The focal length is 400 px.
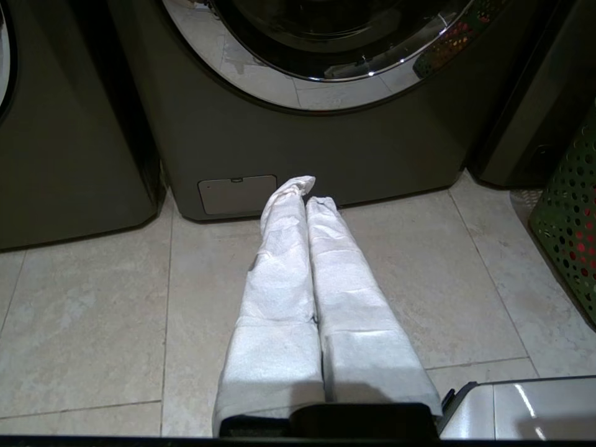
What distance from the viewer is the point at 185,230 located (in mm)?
985

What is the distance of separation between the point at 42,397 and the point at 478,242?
990 mm

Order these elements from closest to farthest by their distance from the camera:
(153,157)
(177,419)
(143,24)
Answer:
(143,24), (177,419), (153,157)

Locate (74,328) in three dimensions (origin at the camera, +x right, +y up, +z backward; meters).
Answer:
(-0.477, -0.223, -0.818)

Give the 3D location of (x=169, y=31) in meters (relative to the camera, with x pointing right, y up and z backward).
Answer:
(-0.194, 0.288, -0.589)

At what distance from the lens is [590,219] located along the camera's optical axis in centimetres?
79.1

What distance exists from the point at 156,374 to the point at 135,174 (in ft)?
1.377

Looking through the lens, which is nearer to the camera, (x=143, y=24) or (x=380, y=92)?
(x=143, y=24)

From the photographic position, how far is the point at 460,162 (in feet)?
3.229

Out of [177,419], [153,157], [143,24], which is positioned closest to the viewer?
[143,24]

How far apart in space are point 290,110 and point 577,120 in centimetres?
62.7

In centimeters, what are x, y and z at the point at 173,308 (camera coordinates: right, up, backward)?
(-27.2, -18.4, -85.4)

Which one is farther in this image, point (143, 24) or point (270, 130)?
point (270, 130)

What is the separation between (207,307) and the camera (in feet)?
2.815

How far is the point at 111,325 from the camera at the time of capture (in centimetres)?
82.4

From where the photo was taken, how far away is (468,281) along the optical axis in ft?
2.982

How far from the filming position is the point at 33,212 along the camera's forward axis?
2.721ft

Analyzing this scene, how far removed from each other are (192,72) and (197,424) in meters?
0.617

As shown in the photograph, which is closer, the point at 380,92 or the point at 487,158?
the point at 380,92

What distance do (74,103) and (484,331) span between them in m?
0.887

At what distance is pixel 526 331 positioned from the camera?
33.06 inches

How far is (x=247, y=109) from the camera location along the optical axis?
28.59 inches

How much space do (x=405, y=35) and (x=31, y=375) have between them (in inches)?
37.40
